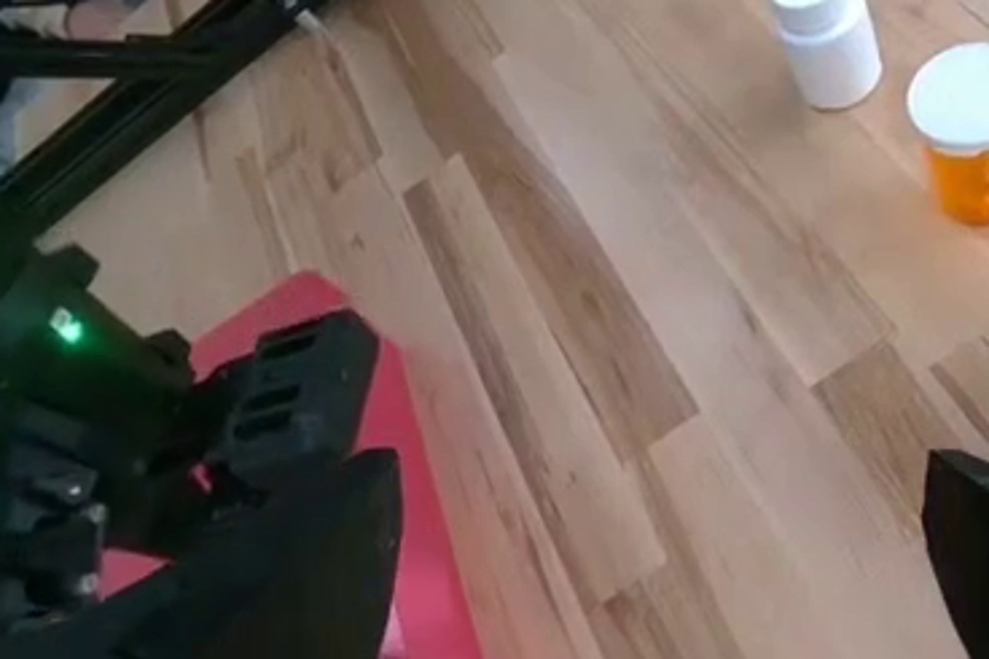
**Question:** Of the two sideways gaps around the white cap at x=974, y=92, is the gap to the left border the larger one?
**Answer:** Yes.

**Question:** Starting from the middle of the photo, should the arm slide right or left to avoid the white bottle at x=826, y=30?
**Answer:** Left.

